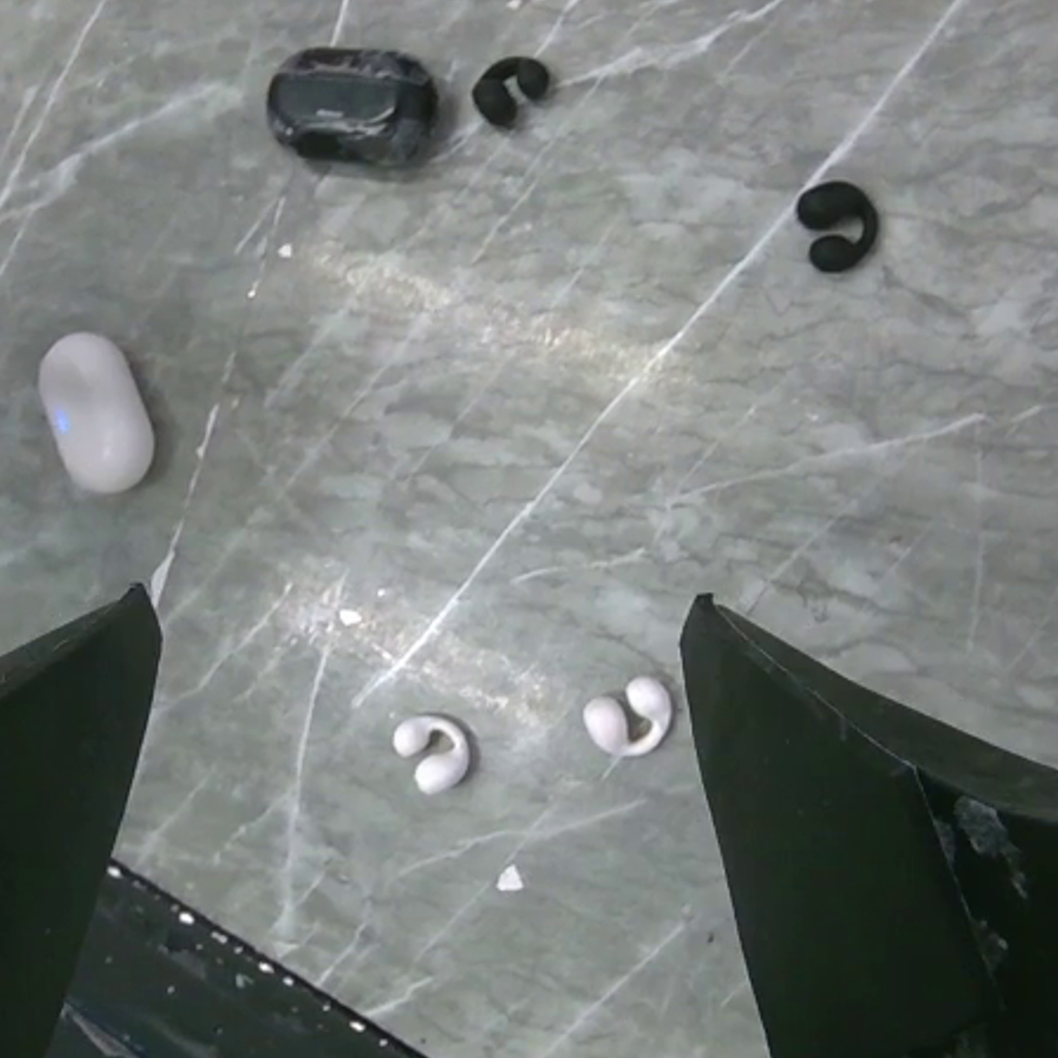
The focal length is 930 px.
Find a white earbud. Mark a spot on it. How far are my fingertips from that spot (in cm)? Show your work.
Where the fingertips would meet: pixel (416, 620), depth ≈ 14.9 cm
White earbud: pixel (440, 771), depth ≈ 31.5 cm
Ahead = object depth − fingertip depth = 31.5 − 14.9 = 16.6 cm
Right of the fingertips ≈ 0.2 cm
Down from the fingertips ≈ 7.2 cm
Straight-line distance = √(ahead² + right² + down²) = √(16.6² + 0.2² + 7.2²) = 18.1 cm
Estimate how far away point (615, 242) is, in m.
0.311
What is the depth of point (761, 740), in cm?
11.2
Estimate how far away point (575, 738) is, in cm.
30.9
